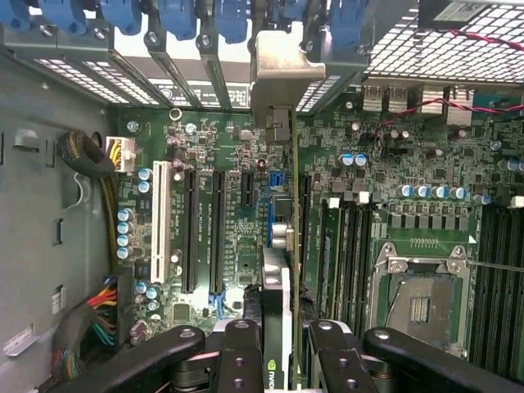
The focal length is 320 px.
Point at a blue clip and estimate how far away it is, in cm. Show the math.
Pixel: (181, 16)
Opposite edges: (160, 20), (196, 20)
Apparent size = 196 − 160 = 36 px
True size ≈ 1.3 cm
Depth = focal length × true size ÷ apparent size = 320 × 1.3 ÷ 36 = 11.6 cm
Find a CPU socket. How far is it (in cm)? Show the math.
Pixel: (419, 307)
Opposite edges: (371, 293), (467, 301)
Apparent size = √((467 − 371)² + (301 − 293)²) = 96 px
True size ≈ 7.7 cm
Depth = focal length × true size ÷ apparent size = 320 × 7.7 ÷ 96 = 25.7 cm
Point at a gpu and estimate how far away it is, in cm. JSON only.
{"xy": [278, 274], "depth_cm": 13.6}
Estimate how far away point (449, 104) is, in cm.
17.9
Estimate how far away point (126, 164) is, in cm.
21.8
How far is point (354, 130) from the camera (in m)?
0.226
